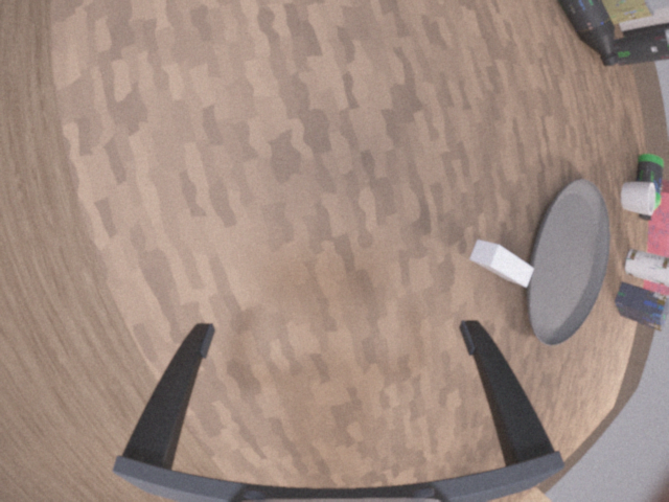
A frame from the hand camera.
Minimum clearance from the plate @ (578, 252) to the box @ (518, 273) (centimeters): 1.4
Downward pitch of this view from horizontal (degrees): 69
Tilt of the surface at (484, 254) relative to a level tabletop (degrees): 90
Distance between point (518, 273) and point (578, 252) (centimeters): 18.1
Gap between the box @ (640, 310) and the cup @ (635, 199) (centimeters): 14.8
